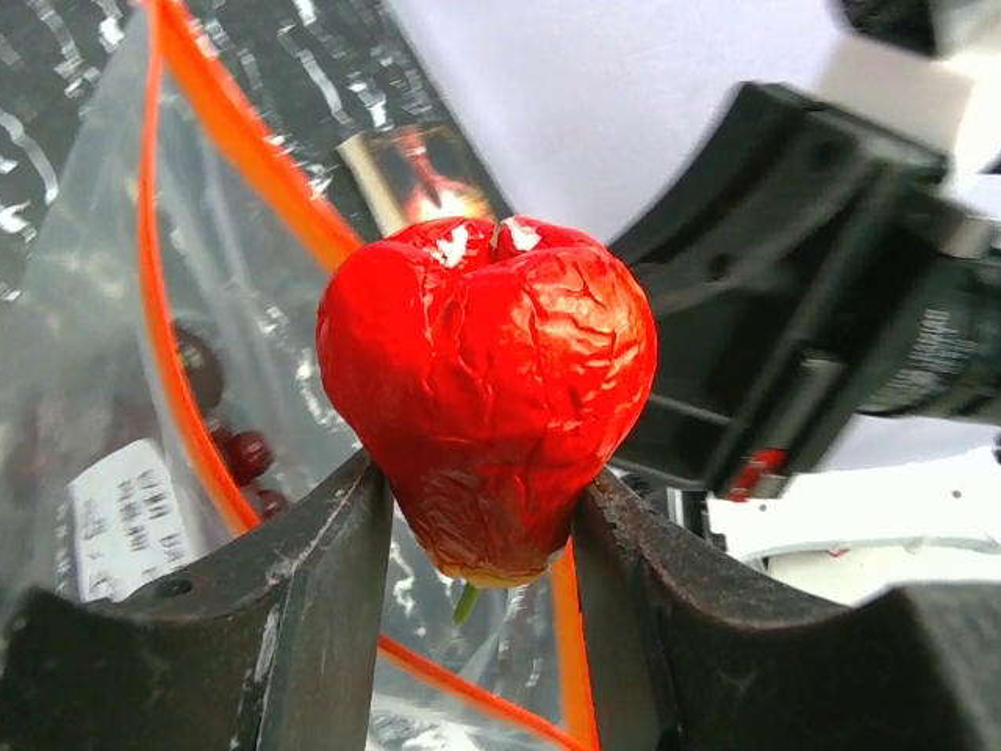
<question>Before I do anything, I need to know how wide the red fruit at 490,340 is. Reply in plain English.</question>
<answer>The red fruit at 490,340 is roughly 5.2 cm across.</answer>
<question>What's the 3D distance the bag at 89,374 to the red fruit at 490,340? Reply in plain English.</question>
<answer>Measured point to point, the bag at 89,374 and the red fruit at 490,340 are 30.3 cm apart.</answer>
